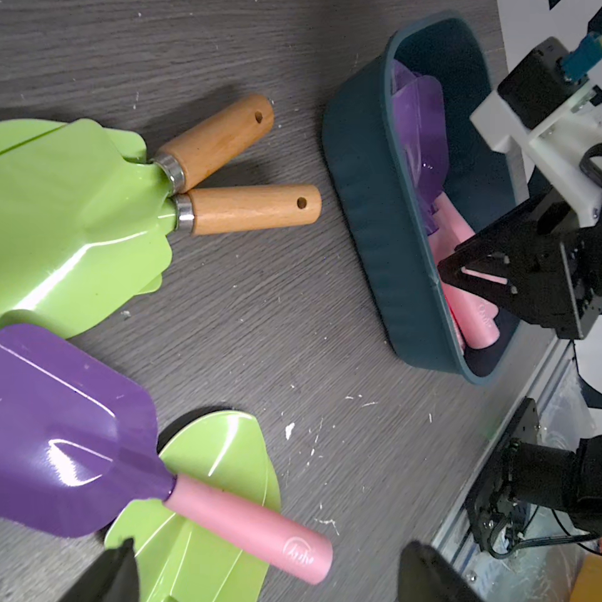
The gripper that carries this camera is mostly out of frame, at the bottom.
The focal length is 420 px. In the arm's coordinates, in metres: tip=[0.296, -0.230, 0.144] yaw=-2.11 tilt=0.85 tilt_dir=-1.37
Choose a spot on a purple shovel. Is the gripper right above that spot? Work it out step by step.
Purple shovel: at (39, 449)
Where the gripper would land: (87, 470)
Error right in the image: about -0.020 m
Error up in the image: about 0.012 m
Image right, in the arm's axes = (cos(yaw), sin(yaw)) = (cos(-2.11), sin(-2.11)) = (-0.513, -0.858)
Image up, in the arm's axes = (-sin(yaw), cos(yaw)) = (0.858, -0.513)
Move = error right * image right + error up * image up = -0.020 * (-0.513, -0.858) + 0.012 * (0.858, -0.513) = (0.021, 0.011) m
Target = tip + move = (0.296, -0.230) + (0.021, 0.011) = (0.317, -0.219) m
Length of the move = sqrt(0.021^2 + 0.011^2) = 0.024 m
Lined up (within 0.02 m)? 0.024 >= 0.02, so no
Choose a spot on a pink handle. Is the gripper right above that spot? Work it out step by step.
Pink handle: at (243, 522)
Where the gripper would land: (87, 470)
Error right in the image: about 0.071 m
Error up in the image: about -0.032 m
Image right, in the arm's axes = (cos(yaw), sin(yaw)) = (cos(-2.11), sin(-2.11)) = (-0.513, -0.858)
Image up, in the arm's axes = (-sin(yaw), cos(yaw)) = (0.858, -0.513)
Move = error right * image right + error up * image up = 0.071 * (-0.513, -0.858) + (-0.032) * (0.858, -0.513) = (-0.064, -0.045) m
Target = tip + move = (0.296, -0.230) + (-0.064, -0.045) = (0.232, -0.275) m
Length of the move = sqrt((-0.064)^2 + (-0.045)^2) = 0.078 m
Lined up (within 0.02 m)? 0.078 >= 0.02, so no
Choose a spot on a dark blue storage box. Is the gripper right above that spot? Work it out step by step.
Dark blue storage box: at (435, 45)
Where the gripper would land: (87, 470)
Error right in the image: about 0.228 m
Error up in the image: about 0.262 m
Image right, in the arm's axes = (cos(yaw), sin(yaw)) = (cos(-2.11), sin(-2.11)) = (-0.513, -0.858)
Image up, in the arm's axes = (-sin(yaw), cos(yaw)) = (0.858, -0.513)
Move = error right * image right + error up * image up = 0.228 * (-0.513, -0.858) + 0.262 * (0.858, -0.513) = (0.108, -0.330) m
Target = tip + move = (0.296, -0.230) + (0.108, -0.330) = (0.404, -0.560) m
Length of the move = sqrt(0.108^2 + (-0.330)^2) = 0.347 m
Lined up (within 0.02 m)? 0.347 >= 0.02, so no
